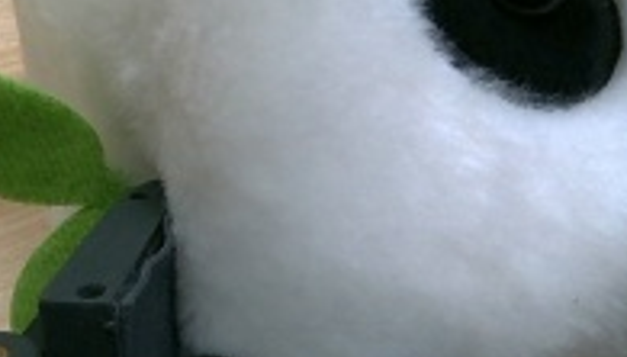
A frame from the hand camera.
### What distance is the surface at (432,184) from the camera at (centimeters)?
Approx. 8.5 cm.

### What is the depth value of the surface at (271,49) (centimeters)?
Approx. 8.7 cm.

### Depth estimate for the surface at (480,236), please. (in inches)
Approx. 3.4 in.

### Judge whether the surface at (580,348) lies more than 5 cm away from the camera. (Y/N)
Y.

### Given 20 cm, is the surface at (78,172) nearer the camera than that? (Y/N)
Y.

